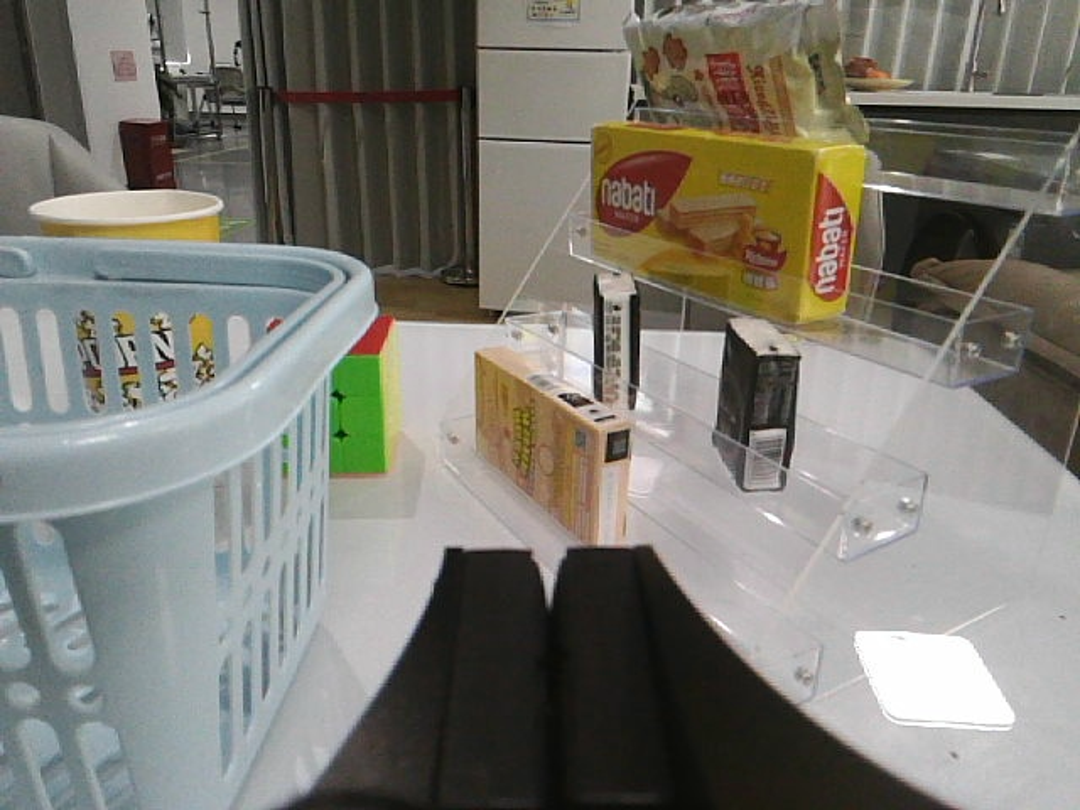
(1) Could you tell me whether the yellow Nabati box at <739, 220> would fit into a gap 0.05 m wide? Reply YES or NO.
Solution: NO
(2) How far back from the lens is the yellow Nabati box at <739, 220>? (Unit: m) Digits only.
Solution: 0.466
